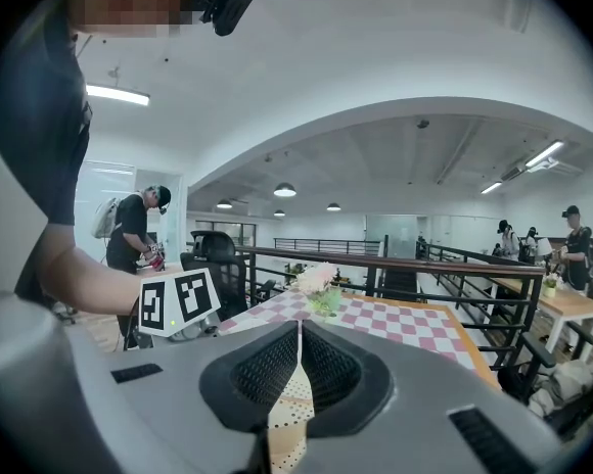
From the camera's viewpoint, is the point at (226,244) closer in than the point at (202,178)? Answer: yes
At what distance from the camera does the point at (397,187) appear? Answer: 469.7 centimetres
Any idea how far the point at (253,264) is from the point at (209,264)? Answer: 91.2 centimetres
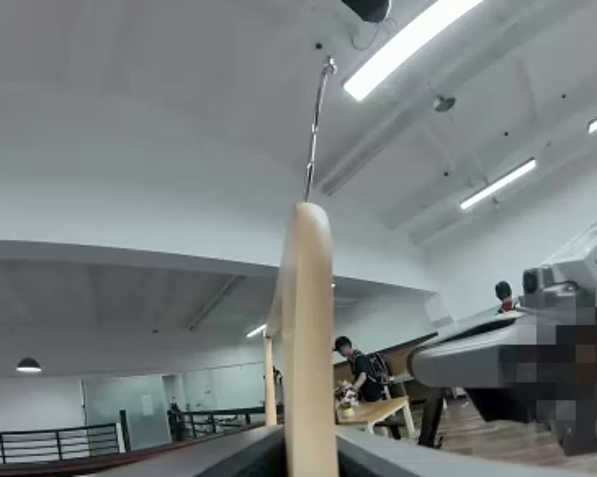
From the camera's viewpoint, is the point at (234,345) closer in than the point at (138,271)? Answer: no
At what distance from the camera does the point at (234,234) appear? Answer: 203.0 centimetres
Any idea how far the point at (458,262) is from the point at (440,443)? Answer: 376.3 centimetres
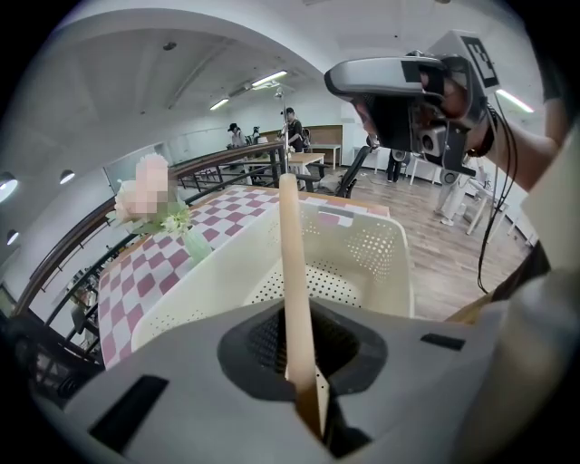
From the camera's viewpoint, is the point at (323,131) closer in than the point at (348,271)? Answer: no
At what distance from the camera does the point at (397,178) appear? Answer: 289.2 centimetres
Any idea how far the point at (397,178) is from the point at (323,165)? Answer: 278.5 centimetres
